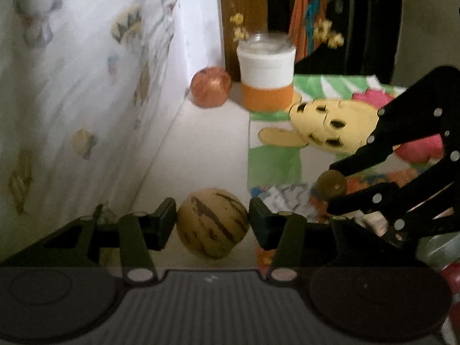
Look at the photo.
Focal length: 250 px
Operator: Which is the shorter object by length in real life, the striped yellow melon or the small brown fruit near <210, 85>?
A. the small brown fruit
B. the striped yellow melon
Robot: B
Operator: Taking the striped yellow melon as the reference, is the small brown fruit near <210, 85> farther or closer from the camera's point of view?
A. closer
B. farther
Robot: B
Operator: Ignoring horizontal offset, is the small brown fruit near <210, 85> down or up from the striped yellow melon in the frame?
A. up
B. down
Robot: A
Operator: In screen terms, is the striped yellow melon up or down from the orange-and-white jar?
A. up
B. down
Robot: B
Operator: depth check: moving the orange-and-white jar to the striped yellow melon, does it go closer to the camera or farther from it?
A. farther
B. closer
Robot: B
